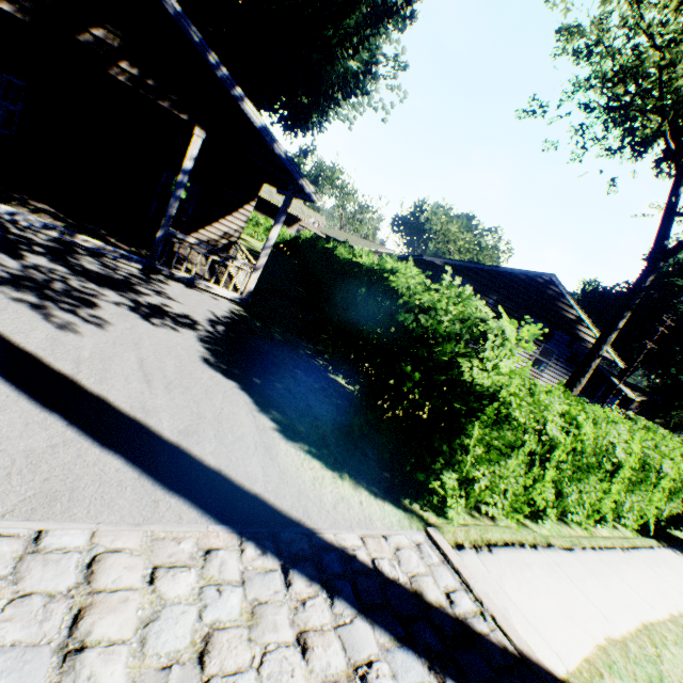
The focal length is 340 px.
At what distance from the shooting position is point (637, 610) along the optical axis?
4988mm

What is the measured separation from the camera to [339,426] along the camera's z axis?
5.50 m

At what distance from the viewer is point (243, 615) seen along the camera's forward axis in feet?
8.04

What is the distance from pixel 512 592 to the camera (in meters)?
4.01

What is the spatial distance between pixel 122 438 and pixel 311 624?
2438 millimetres

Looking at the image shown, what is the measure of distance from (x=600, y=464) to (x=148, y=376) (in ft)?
25.4

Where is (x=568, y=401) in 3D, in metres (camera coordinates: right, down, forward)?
(4.45, 1.18, 6.70)

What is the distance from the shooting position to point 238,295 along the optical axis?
389 inches

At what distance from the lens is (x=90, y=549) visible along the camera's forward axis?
2.38 m

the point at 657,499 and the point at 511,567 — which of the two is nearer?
the point at 511,567

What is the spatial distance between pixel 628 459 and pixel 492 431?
3.76 metres

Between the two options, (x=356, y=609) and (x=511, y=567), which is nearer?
(x=356, y=609)

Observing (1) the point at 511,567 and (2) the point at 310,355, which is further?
(2) the point at 310,355

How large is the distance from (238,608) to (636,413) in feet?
249

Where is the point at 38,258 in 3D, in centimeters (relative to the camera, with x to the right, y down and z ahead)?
(-552, -151, 623)

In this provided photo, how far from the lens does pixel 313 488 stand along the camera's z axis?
413cm

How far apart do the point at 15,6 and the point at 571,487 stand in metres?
13.0

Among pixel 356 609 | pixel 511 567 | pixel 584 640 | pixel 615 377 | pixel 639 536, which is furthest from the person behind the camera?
pixel 615 377

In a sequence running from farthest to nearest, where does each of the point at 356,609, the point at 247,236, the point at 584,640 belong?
the point at 247,236
the point at 584,640
the point at 356,609

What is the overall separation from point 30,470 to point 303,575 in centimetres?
237

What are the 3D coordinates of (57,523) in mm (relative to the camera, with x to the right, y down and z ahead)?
(-2019, 1291, 2424)

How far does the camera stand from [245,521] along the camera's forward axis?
323 cm

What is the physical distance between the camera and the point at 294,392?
6.33m
